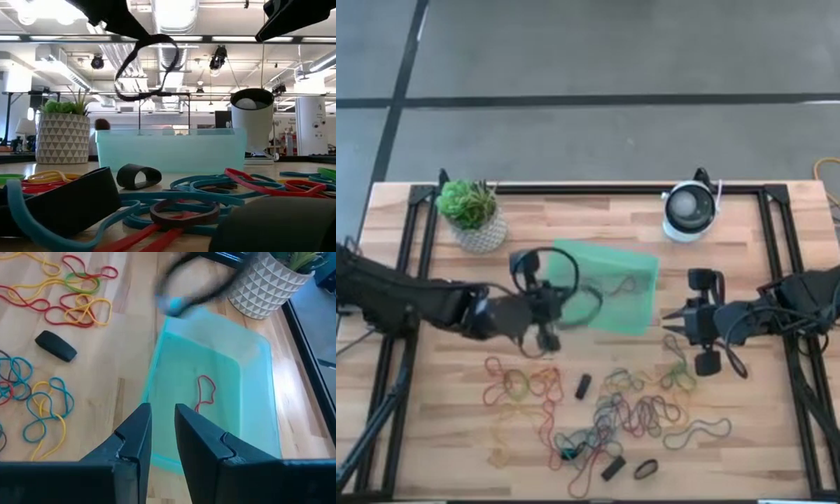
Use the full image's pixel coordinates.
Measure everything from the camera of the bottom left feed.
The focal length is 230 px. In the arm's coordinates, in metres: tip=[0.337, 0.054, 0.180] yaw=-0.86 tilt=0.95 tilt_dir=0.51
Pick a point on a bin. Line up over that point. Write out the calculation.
Bin: at (218, 385)
Where the gripper would land: (113, 476)
Error right in the image: about 0.169 m
Error up in the image: about 0.152 m
Image right, in the arm's axes = (cos(yaw), sin(yaw)) = (cos(-0.86), sin(-0.86)) = (0.652, -0.758)
Image up, in the arm's axes = (-sin(yaw), cos(yaw)) = (0.758, 0.652)
Move = error right * image right + error up * image up = 0.169 * (0.652, -0.758) + 0.152 * (0.758, 0.652) = (0.225, -0.029) m
Target = tip + move = (0.337, 0.054) + (0.225, -0.029) = (0.562, 0.025) m
Length of the move = sqrt(0.225^2 + (-0.029)^2) = 0.227 m
Lined up before moving (within 0.02 m)? 0.227 >= 0.02, so no
